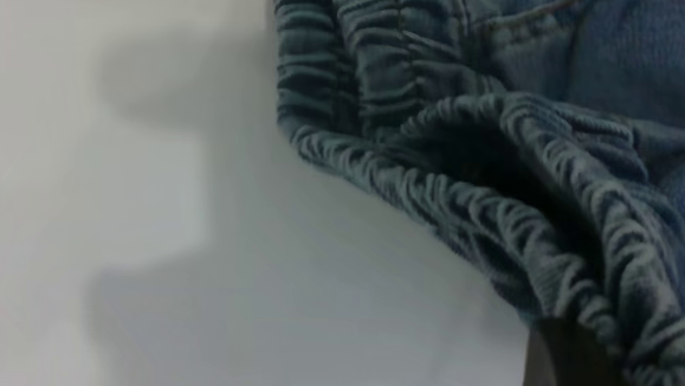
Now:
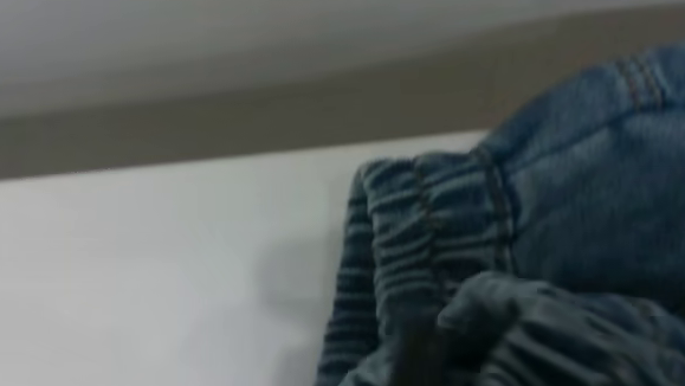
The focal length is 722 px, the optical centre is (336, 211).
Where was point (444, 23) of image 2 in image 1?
out of view
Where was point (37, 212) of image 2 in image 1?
out of view
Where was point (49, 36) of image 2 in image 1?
out of view
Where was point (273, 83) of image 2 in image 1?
out of view
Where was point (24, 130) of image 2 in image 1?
out of view
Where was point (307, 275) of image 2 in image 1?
out of view
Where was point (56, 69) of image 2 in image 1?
out of view
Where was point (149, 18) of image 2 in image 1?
out of view
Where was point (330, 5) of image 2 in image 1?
out of view
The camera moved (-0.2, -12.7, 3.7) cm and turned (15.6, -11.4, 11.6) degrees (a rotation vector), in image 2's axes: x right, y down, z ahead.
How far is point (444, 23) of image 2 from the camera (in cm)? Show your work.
In image 1: out of view, so can't triangulate
Estimated depth ~ 26.4 cm
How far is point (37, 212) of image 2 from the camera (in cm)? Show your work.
In image 1: out of view, so can't triangulate
Estimated depth ~ 24.9 cm
